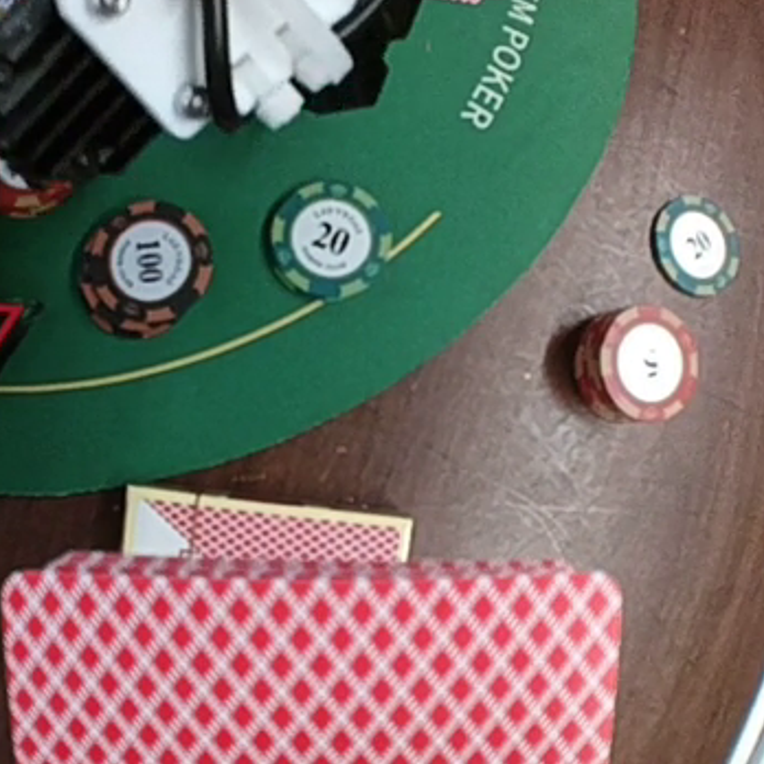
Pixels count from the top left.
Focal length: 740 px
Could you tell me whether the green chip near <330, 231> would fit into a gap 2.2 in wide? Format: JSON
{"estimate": true}
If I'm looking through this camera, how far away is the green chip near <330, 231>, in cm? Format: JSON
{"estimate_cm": 24.0}
